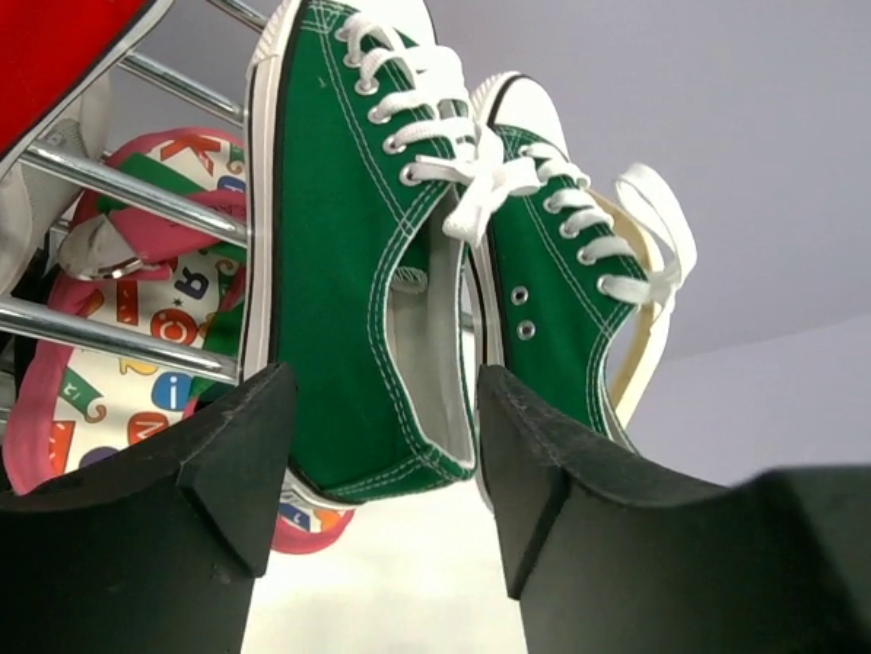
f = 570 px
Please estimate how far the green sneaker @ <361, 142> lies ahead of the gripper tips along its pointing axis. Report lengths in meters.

Around 0.098 meters forward.

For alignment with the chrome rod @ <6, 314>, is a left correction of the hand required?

yes

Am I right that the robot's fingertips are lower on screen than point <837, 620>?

No.

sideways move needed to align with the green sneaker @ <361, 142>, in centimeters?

Something like 1.1 centimeters to the left.

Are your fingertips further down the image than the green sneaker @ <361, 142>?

Yes.

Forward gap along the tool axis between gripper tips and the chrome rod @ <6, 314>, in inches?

Still 1.0 inches.

